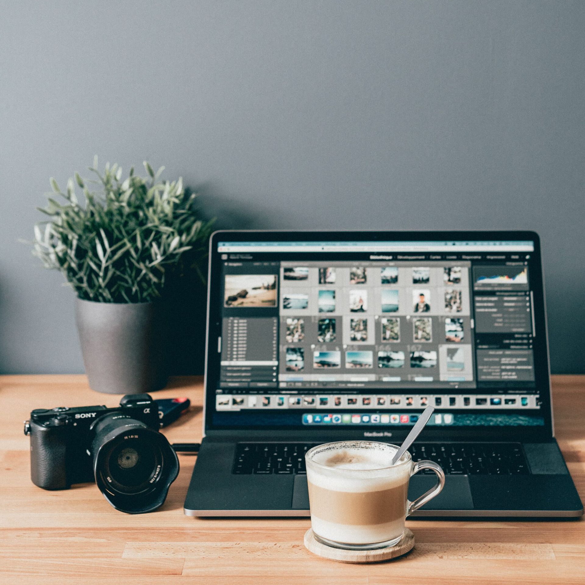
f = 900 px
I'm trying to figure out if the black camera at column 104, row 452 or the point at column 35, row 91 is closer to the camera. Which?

black camera at column 104, row 452

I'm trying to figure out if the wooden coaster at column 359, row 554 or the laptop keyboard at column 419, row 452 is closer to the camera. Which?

wooden coaster

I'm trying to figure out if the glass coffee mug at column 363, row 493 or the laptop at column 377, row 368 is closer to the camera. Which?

glass coffee mug

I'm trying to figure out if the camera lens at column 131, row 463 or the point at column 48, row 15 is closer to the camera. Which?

camera lens at column 131, row 463

